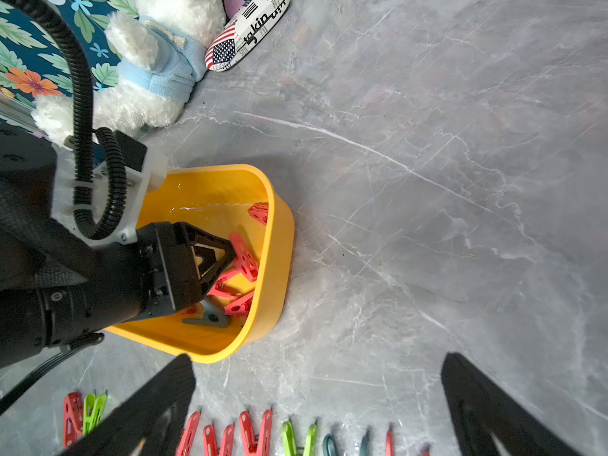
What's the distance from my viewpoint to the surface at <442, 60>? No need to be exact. The depth is 0.26 m.
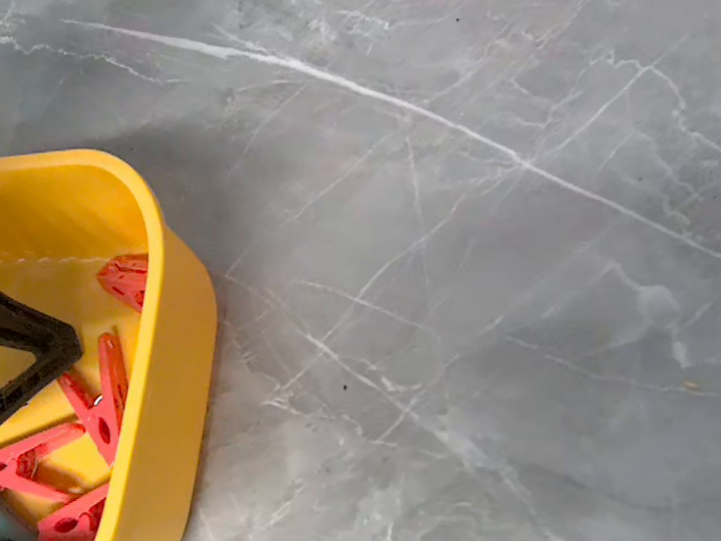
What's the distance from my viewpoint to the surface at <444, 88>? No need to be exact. The depth is 0.28 m.
